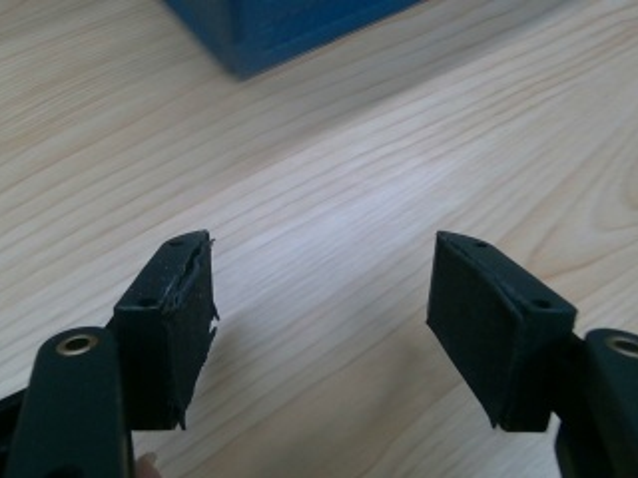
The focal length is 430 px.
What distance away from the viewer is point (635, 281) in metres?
0.131

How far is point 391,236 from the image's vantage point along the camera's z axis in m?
0.133

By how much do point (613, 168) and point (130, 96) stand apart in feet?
0.560

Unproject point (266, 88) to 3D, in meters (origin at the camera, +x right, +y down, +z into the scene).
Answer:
(-0.020, -0.057, 0.162)

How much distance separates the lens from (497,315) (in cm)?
7.4

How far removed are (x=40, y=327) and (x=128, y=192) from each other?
0.159ft

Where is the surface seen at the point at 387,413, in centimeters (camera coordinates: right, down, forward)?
(1.7, 4.3, 10.8)

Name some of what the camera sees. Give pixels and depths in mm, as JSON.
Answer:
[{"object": "blue rack", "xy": [276, 34], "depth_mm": 157}]

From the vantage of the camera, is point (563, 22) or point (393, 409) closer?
point (393, 409)

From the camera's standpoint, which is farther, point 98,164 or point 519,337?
point 98,164

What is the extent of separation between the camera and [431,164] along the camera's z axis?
5.84 inches

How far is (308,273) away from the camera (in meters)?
0.125

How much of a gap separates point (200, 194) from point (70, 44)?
9.9cm

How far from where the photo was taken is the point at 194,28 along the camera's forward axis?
0.558 feet

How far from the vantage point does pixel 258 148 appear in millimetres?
148

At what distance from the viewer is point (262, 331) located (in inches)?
4.56

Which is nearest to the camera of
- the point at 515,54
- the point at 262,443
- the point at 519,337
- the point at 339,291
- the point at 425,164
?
the point at 519,337

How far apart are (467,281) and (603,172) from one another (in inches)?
3.89
